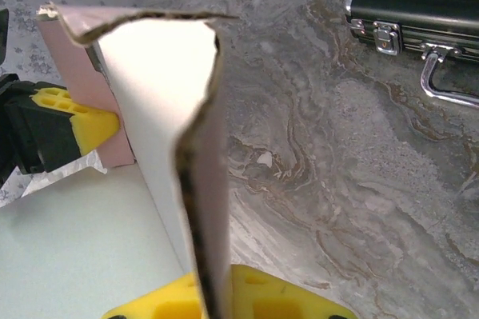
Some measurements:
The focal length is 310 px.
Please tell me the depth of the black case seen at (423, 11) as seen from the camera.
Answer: It's about 0.268 meters away.
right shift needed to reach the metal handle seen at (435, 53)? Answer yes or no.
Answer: yes
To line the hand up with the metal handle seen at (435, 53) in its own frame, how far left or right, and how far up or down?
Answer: Aligning the claw with the metal handle seen at (435, 53) in the gripper's own frame takes 0.191 meters to the right and 0.043 meters up.
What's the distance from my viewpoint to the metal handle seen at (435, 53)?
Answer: About 0.279 meters.
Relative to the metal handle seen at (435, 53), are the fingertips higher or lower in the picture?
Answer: In the picture, the fingertips appear lower than the metal handle seen at (435, 53).
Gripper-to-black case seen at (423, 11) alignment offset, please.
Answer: 0.173 meters to the right and 0.077 meters up, roughly.
